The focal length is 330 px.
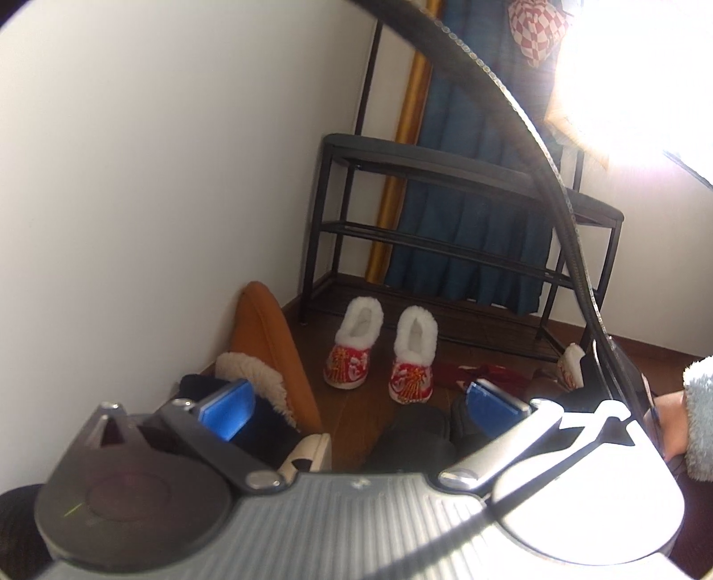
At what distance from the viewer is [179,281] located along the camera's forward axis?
1.149 ft

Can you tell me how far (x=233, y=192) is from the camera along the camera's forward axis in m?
0.424

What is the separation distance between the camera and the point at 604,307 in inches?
42.23

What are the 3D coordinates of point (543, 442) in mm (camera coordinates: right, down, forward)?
(50, 38, 73)

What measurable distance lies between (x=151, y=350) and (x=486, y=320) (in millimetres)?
1018

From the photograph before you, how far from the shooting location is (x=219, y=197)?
39.3 centimetres

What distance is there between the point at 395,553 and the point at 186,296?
399 millimetres

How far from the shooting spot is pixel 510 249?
1.015 metres

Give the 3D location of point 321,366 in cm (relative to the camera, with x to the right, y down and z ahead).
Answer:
(-7.4, 12.7, 65.7)

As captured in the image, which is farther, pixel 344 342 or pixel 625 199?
pixel 625 199

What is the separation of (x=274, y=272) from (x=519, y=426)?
61.2 centimetres

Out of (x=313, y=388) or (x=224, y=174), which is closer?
(x=224, y=174)

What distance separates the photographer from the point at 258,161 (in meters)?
0.466

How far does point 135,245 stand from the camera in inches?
10.45

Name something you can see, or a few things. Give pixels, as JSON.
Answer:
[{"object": "rack", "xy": [445, 245]}]

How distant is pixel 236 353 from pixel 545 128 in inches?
44.10

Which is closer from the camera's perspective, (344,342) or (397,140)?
(344,342)

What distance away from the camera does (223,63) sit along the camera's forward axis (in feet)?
0.980
